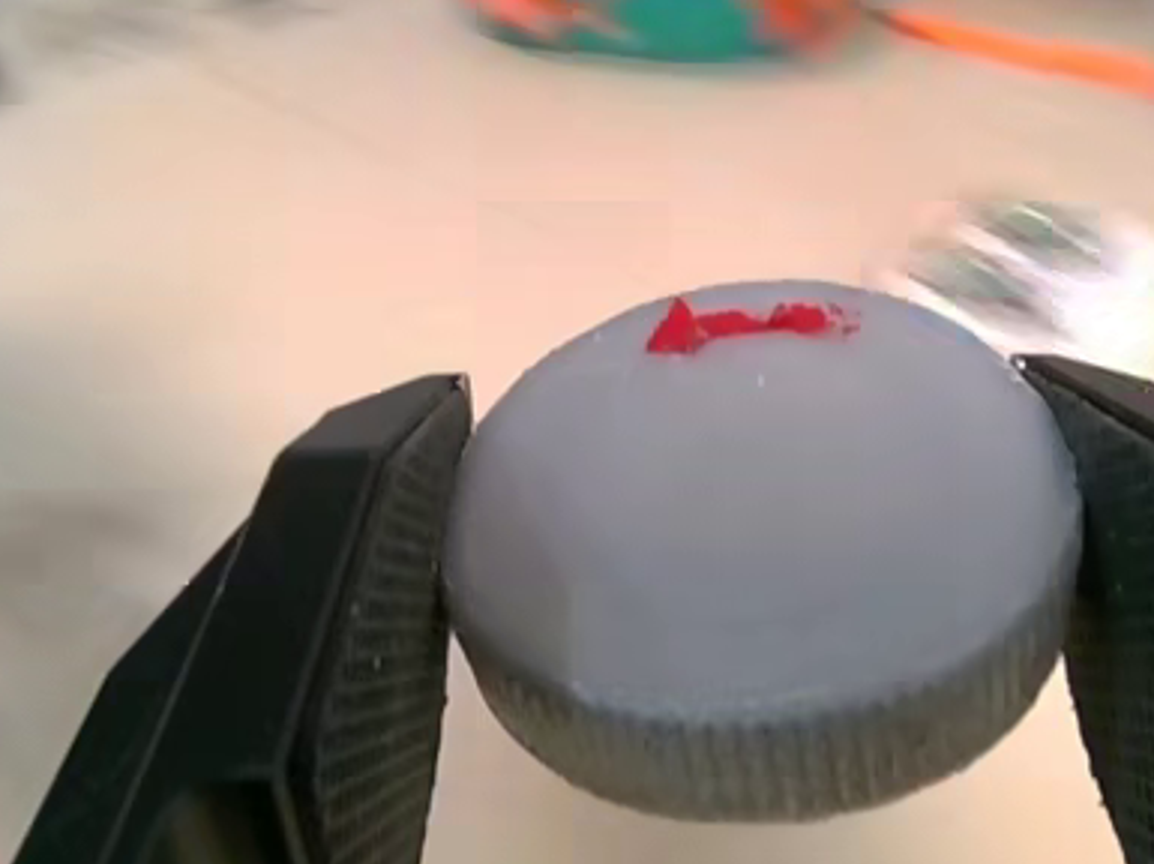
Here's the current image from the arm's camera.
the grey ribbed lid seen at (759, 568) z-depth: 8 centimetres.
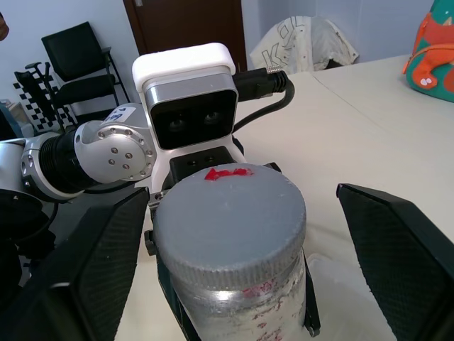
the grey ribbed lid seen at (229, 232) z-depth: 8 centimetres.
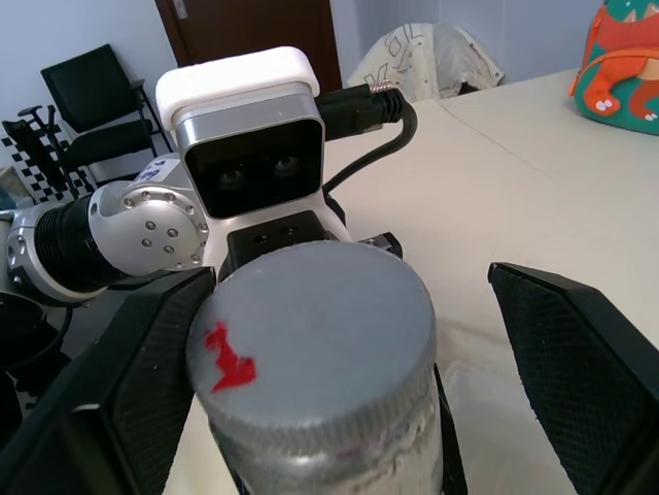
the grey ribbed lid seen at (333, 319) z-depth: 8 centimetres.
